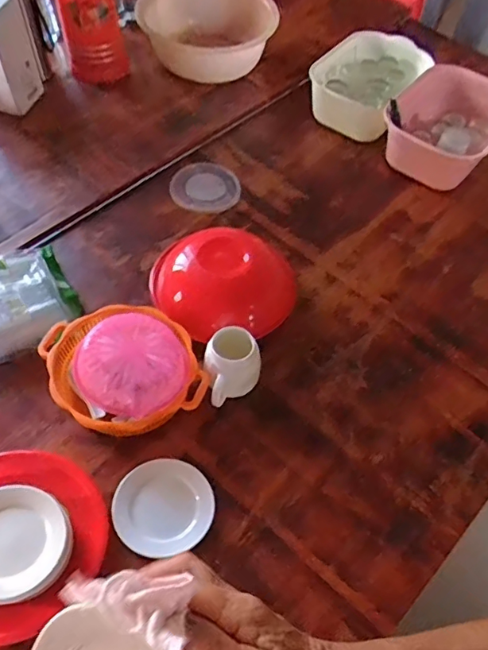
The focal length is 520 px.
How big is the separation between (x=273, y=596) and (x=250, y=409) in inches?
11.11

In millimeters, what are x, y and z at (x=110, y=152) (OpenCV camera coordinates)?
(-286, -363, 1210)

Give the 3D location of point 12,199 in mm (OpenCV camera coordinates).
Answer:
(-468, -244, 1120)

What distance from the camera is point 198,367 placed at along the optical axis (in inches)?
32.05

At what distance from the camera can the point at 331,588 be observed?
0.694m

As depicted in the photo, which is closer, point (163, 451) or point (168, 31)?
point (163, 451)

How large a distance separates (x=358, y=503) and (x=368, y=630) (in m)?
0.177

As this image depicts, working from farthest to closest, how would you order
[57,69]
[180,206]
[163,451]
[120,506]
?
[57,69] > [180,206] > [163,451] > [120,506]

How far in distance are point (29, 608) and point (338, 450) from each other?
500mm

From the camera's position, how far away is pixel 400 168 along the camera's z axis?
1201 mm

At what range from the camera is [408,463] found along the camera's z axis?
2.675 feet

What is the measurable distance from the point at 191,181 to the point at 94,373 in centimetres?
53.2

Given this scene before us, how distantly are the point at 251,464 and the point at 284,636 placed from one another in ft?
1.682

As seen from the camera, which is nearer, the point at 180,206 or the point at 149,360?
the point at 149,360

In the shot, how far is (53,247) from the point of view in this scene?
102.9 centimetres

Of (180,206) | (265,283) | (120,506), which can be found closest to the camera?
(120,506)

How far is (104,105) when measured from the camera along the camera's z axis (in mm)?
1338

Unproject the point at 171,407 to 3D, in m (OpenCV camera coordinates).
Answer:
(-0.107, 0.125, 0.767)

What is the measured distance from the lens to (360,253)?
40.65 inches

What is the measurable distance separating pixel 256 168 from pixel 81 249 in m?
0.407

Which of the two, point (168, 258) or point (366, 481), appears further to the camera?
point (168, 258)

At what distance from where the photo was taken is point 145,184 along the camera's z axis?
3.755ft

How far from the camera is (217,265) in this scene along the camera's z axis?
3.040ft
